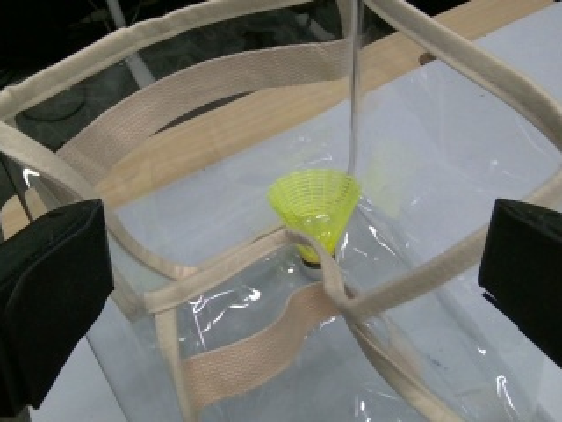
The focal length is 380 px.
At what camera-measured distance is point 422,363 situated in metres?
0.269

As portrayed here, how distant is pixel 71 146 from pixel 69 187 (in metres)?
0.039

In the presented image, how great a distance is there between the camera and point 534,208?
84 millimetres

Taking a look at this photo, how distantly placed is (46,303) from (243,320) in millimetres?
233

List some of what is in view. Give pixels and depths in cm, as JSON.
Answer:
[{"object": "yellow shuttlecock", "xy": [315, 210], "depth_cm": 28.0}]

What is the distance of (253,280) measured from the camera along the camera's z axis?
0.307 m

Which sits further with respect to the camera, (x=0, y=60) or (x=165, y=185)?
(x=0, y=60)

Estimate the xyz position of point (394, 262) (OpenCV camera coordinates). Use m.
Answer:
(0.092, 0.042, 0.315)

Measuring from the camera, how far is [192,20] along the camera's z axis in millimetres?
187

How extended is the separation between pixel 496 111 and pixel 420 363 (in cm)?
29.3

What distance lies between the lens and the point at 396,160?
37.8 cm

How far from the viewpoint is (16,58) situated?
4.545 ft

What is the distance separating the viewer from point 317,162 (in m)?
0.379

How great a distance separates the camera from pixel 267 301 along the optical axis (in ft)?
0.973

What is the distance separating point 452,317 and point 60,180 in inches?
10.76

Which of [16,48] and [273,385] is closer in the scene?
[273,385]

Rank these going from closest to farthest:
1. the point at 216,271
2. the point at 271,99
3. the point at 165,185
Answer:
the point at 216,271, the point at 165,185, the point at 271,99

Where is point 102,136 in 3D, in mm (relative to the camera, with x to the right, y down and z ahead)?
(-94, -40, 198)
